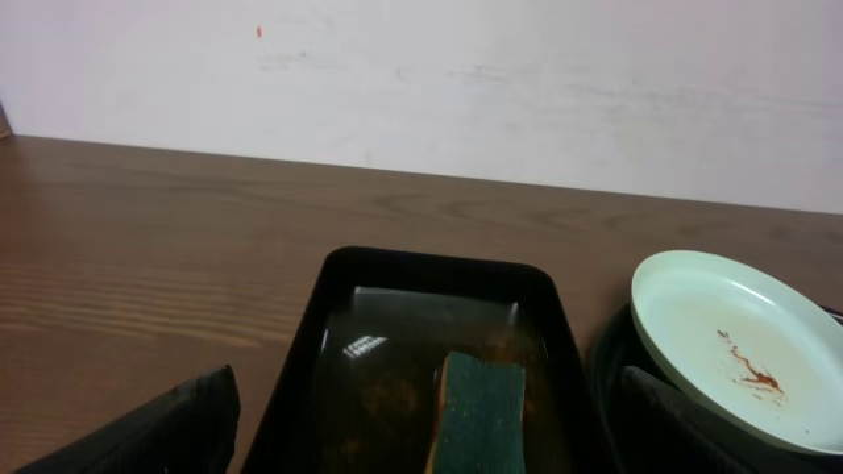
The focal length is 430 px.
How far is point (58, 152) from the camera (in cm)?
55.2
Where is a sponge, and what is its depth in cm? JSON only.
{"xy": [478, 447], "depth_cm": 22.7}
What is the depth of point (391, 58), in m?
0.54
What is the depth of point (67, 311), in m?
0.32
